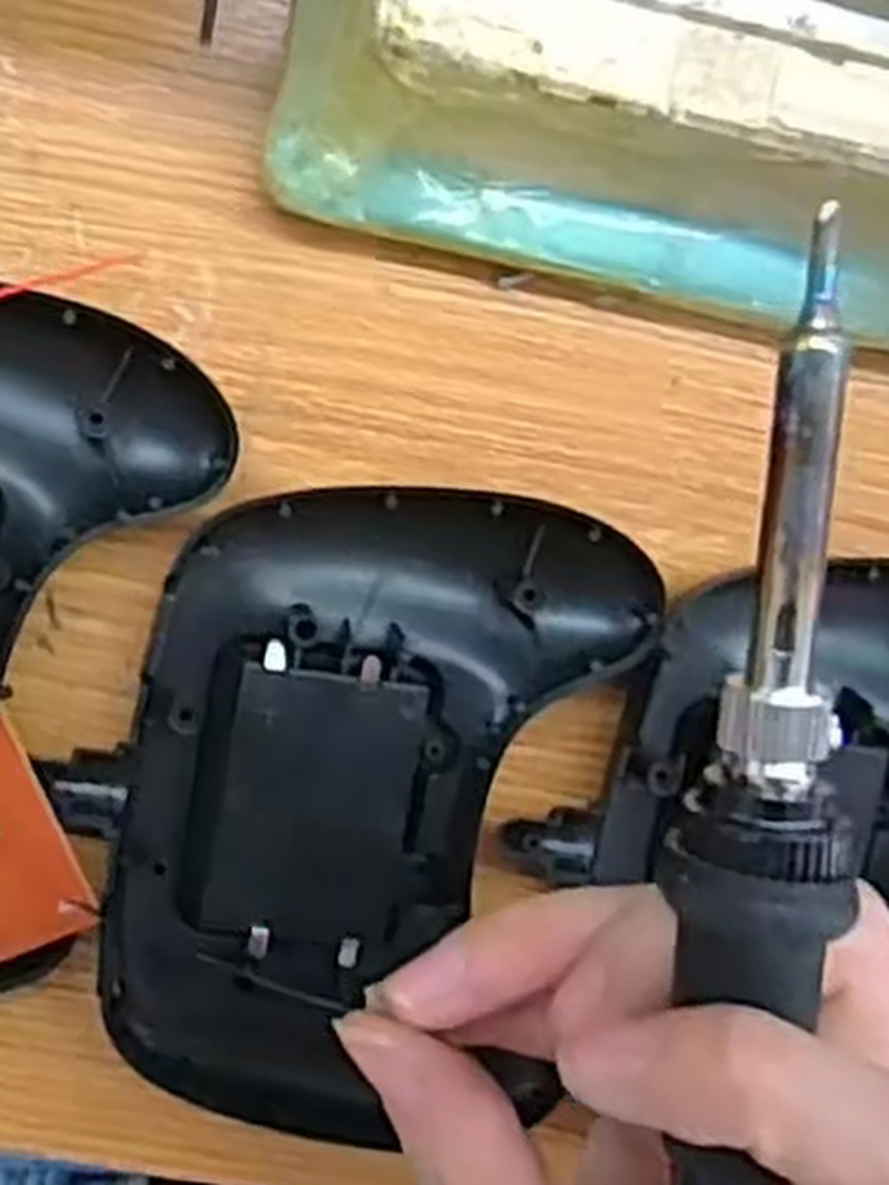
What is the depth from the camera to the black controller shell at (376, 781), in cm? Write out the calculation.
Edges: (473, 490), (165, 1093)
True span across the view ≈ 12.7 cm
Span in the image = sqrt((473 - 165)^2 + (1093 - 490)^2) = 677 px
Focal length ≈ 1400 px
Depth = focal length * true span / span in the image = 1400 * 12.7 / 677 = 26.3 cm
